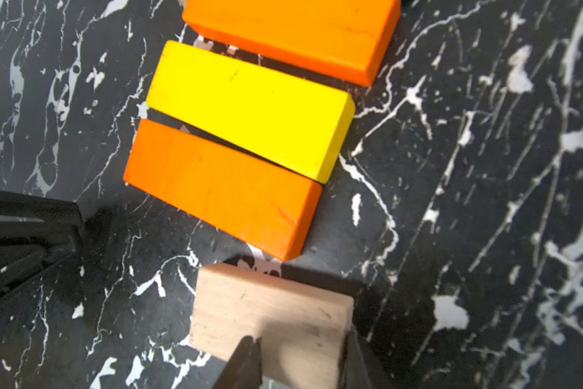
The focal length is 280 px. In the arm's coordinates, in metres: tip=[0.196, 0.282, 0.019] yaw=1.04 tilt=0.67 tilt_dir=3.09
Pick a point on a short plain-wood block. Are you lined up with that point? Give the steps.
Short plain-wood block: pixel (261, 308)
Where the gripper would land, going straight down: (306, 349)
Error right in the picture ≈ -0.013 m
Error up in the picture ≈ 0.013 m
Picture right, in the arm's axes = (cos(yaw), sin(yaw)) = (cos(1.04), sin(1.04)) = (0.506, 0.862)
Picture up, in the arm's axes = (-sin(yaw), cos(yaw)) = (-0.862, 0.506)
Move = error right * picture right + error up * picture up = -0.013 * (0.506, 0.862) + 0.013 * (-0.862, 0.506) = (-0.018, -0.005) m
New position = tip + move = (0.196, 0.282) + (-0.018, -0.005) = (0.178, 0.277) m
Distance to move = sqrt((-0.018)^2 + (-0.005)^2) = 0.019 m
Lined up (within 0.02 m)? 0.019 < 0.02, so yes
